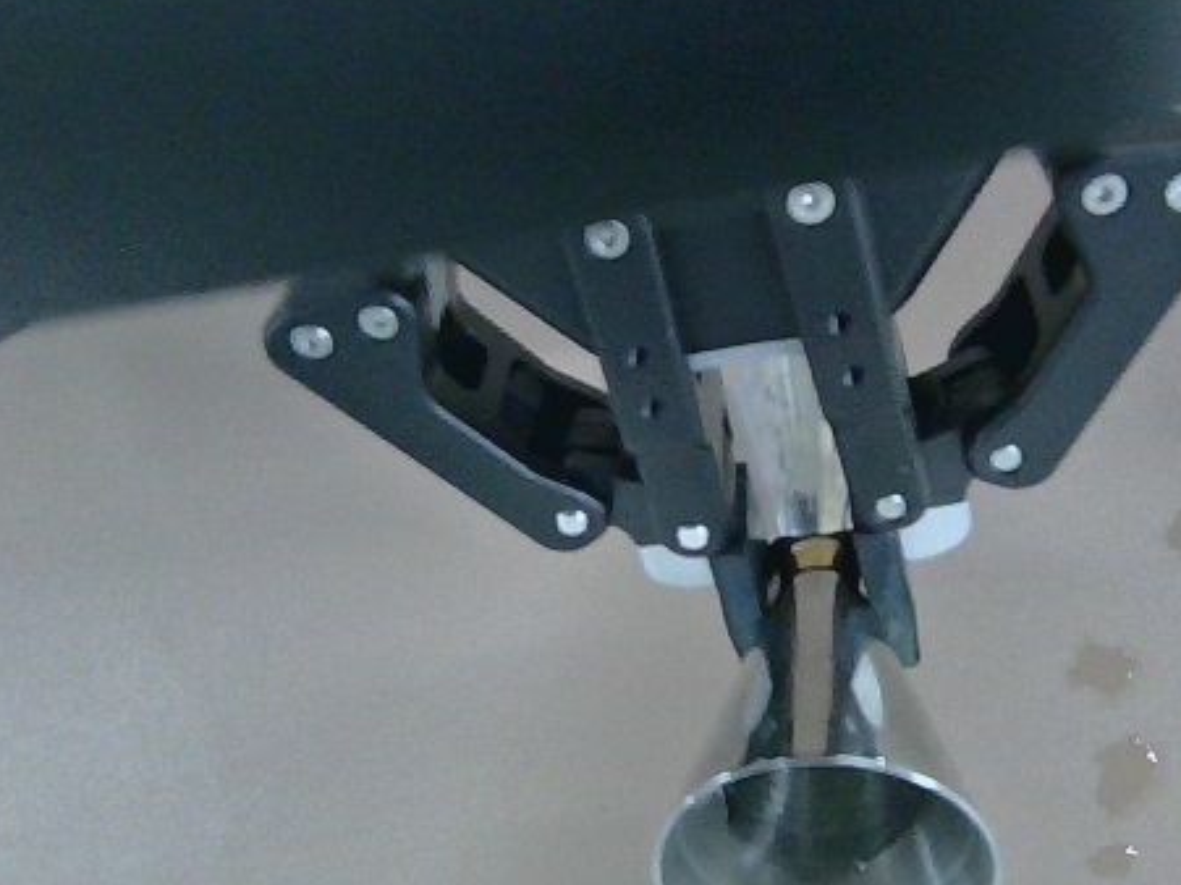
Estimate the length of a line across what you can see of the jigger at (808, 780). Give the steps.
Real span ≈ 4.3 cm
Edges: (655, 858), (926, 721)
Span in pixels = √((926 − 655)² + (858 − 721)²) = 304 px
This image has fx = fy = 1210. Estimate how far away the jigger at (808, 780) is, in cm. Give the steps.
Distance = focal length × real span ÷ span in pixels = 1210 × 4.3 ÷ 304 = 17.1 cm
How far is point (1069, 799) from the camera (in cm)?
38.4
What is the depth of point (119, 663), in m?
0.408
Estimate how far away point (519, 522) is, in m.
0.190
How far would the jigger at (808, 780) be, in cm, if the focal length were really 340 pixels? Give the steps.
Distance = focal length × real span ÷ span in pixels = 340 × 4.3 ÷ 304 = 4.8 cm
